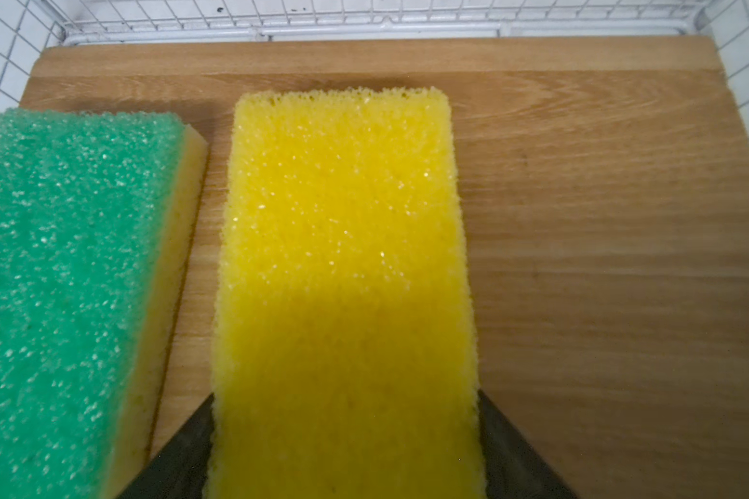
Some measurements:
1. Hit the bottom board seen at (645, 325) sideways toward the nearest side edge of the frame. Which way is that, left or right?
Right
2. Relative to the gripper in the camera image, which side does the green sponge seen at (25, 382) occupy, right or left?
Left
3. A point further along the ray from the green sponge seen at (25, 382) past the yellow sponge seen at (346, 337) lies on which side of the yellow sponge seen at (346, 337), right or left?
Right
